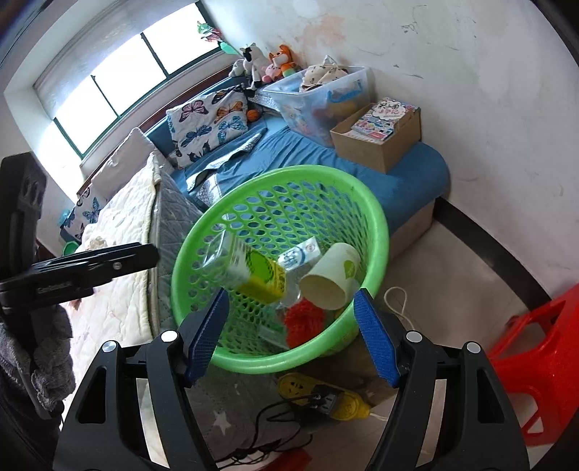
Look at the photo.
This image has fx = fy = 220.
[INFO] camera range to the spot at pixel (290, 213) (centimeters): 37
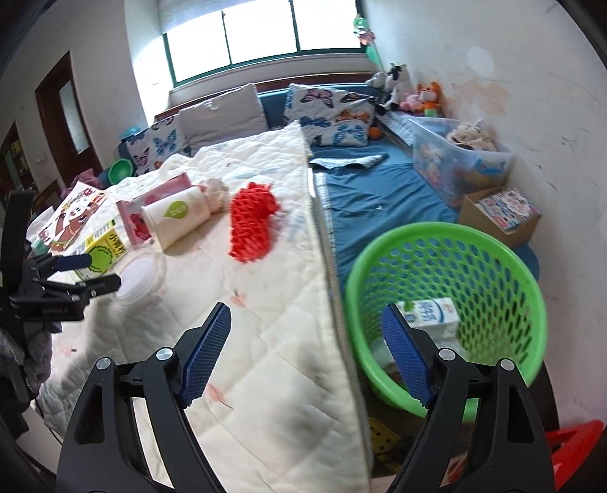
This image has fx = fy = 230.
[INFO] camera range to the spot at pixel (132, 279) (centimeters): 25
